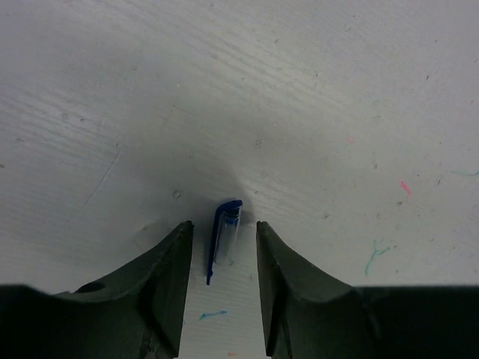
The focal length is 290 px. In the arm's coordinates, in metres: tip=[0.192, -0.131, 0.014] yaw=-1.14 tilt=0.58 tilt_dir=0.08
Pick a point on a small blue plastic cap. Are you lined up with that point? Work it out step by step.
Small blue plastic cap: pixel (223, 241)
Going straight down, the gripper lands at: (226, 225)
Error right in the image ≈ -0.001 m
Error up in the image ≈ -0.009 m
Image right, in the arm's axes = (cos(yaw), sin(yaw)) = (cos(-1.14), sin(-1.14)) = (0.418, -0.909)
Image up, in the arm's axes = (-sin(yaw), cos(yaw)) = (0.909, 0.418)
Move = error right * image right + error up * image up = -0.001 * (0.418, -0.909) + (-0.009) * (0.909, 0.418) = (-0.009, -0.003) m
Goal = tip + move = (0.192, -0.131) + (-0.009, -0.003) = (0.183, -0.134) m
Length of the move = sqrt((-0.009)^2 + (-0.003)^2) = 0.009 m
Lined up (within 0.02 m)? 0.009 < 0.02, so yes
